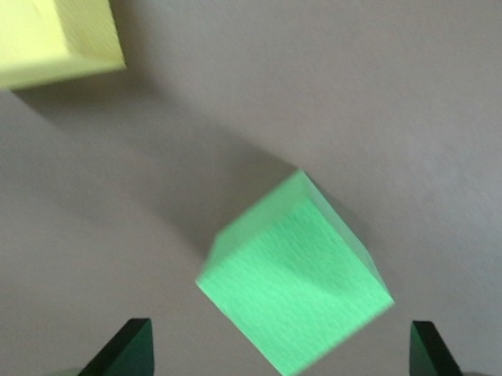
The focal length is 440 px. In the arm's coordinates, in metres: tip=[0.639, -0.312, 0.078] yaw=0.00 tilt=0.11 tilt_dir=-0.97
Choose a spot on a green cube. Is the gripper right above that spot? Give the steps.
Green cube: at (293, 288)
Where the gripper would land: (281, 318)
Error right in the picture ~ 0.005 m
Error up in the picture ~ 0.013 m
Picture right, in the arm's axes = (cos(yaw), sin(yaw)) = (cos(0.00), sin(0.00)) = (1.000, 0.000)
Picture up, in the arm's axes = (-sin(yaw), cos(yaw)) = (0.000, 1.000)
Move = error right * picture right + error up * picture up = 0.005 * (1.000, 0.000) + 0.013 * (0.000, 1.000) = (0.005, 0.013) m
Target = tip + move = (0.639, -0.312) + (0.005, 0.013) = (0.644, -0.299) m
Length of the move = sqrt(0.005**2 + 0.013**2) = 0.014 m
Lined up (within 0.02 m)? 0.014 < 0.02, so yes
